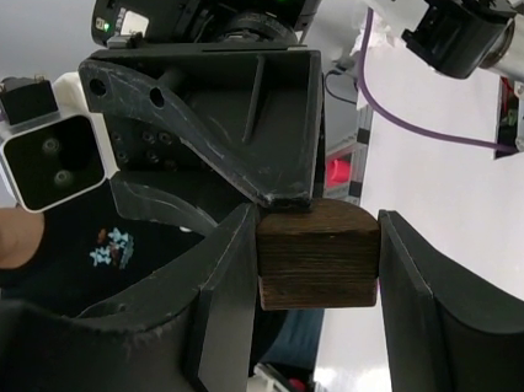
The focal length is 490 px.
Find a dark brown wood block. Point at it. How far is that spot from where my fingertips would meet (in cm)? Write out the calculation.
Where the fingertips would meet: at (317, 217), depth ≈ 14.9 cm
Dark brown wood block: at (317, 266), depth ≈ 13.7 cm
Ahead = object depth - fingertip depth = 13.7 - 14.9 = -1.2 cm
Right of the fingertips ≈ 0.0 cm
Down from the fingertips ≈ 1.2 cm
Total distance = √(ahead² + right² + down²) = √((-1.2)² + 0.0² + 1.2²) = 1.7 cm
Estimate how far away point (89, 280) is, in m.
0.97
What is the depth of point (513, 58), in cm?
48.9
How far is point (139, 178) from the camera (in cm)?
22.5
